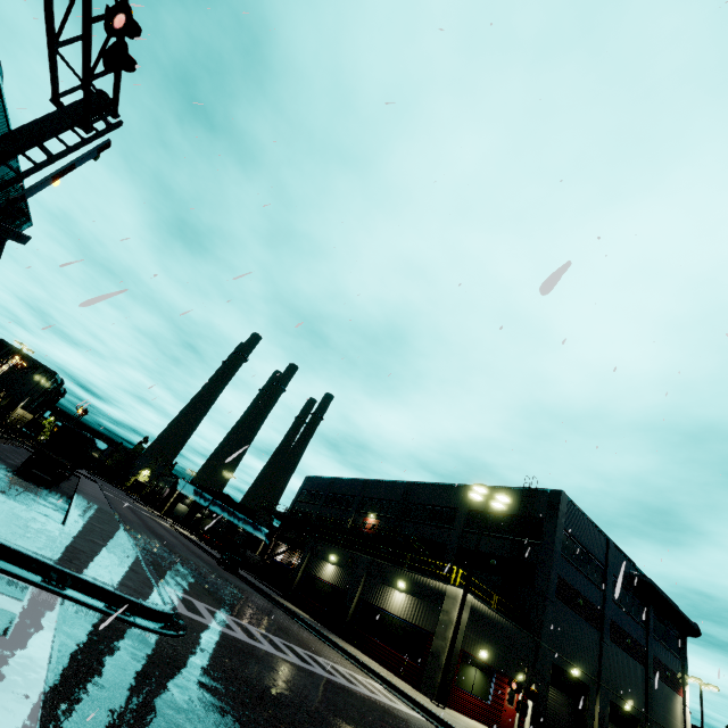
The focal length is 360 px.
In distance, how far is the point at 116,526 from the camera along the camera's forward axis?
17.3 metres

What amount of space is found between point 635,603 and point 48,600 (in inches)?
1642

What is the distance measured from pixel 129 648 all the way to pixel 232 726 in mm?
2052

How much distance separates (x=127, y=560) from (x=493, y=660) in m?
19.7

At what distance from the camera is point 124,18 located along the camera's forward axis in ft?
23.2

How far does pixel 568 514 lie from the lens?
27.7 metres

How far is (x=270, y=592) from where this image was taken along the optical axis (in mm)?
28891

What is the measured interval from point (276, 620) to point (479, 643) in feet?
35.9

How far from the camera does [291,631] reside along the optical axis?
16.7 m

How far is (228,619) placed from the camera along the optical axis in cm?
1189

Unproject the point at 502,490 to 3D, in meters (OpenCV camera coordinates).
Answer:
(11.91, 10.93, 31.38)

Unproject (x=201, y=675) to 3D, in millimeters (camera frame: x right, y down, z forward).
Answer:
(-2790, 5355, 6266)

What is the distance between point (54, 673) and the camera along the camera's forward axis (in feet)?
13.3

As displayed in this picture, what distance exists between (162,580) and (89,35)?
14757 millimetres

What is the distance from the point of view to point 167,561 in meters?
17.4

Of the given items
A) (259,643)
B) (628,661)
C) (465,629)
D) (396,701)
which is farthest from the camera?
(628,661)

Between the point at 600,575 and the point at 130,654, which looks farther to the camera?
the point at 600,575

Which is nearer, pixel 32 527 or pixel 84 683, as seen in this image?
pixel 84 683

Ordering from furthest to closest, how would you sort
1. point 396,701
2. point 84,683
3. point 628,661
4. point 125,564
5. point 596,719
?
1. point 628,661
2. point 596,719
3. point 396,701
4. point 125,564
5. point 84,683

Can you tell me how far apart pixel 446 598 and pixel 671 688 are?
2980 centimetres

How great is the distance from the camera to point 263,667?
28.6 feet

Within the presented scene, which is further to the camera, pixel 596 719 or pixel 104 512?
pixel 596 719

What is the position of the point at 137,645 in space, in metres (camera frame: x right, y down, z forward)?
(-3.75, 4.66, 6.02)
